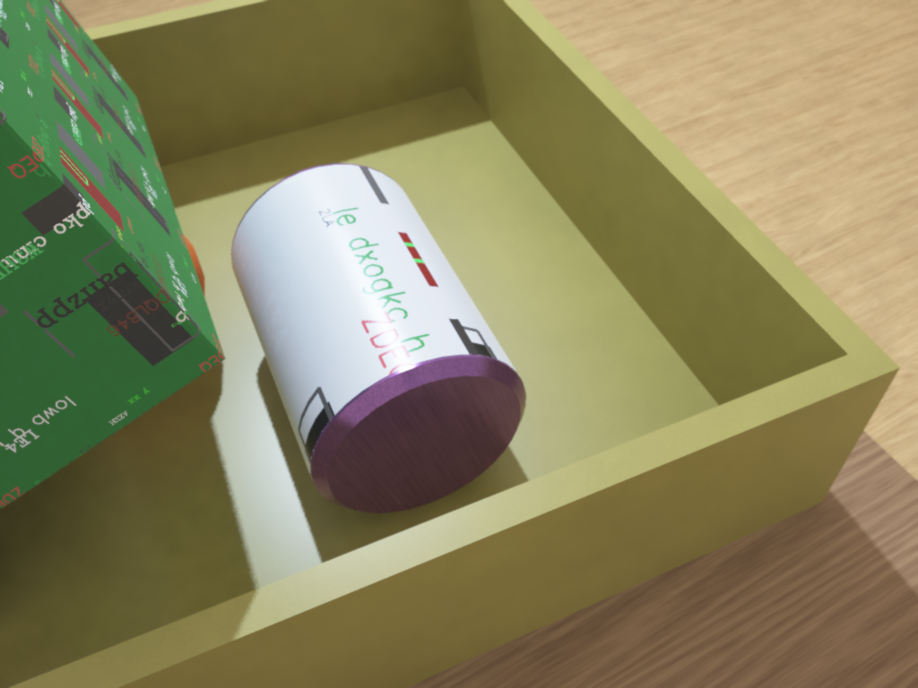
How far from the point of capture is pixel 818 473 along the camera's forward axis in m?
0.280

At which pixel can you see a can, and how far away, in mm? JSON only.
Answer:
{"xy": [372, 341], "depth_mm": 255}

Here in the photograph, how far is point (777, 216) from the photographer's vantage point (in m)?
1.511

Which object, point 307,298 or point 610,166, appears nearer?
point 307,298

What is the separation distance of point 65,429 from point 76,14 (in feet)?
7.120

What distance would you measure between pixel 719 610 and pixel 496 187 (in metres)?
0.223

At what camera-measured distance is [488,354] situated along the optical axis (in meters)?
0.261

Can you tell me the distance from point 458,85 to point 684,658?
323 mm

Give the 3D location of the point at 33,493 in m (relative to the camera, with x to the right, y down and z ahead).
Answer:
(-0.153, 0.054, 0.308)

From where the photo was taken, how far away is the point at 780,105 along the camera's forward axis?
1.731 metres

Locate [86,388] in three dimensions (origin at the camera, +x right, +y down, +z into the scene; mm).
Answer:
(-83, 10, 191)

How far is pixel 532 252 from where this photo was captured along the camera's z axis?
385 millimetres

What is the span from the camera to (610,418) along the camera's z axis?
324 millimetres

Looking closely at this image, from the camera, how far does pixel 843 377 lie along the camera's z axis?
24.4cm

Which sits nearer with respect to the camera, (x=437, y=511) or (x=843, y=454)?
(x=843, y=454)

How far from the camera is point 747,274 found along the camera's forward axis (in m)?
0.283

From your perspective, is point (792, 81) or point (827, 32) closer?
point (792, 81)

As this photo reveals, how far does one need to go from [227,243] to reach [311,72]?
102 millimetres
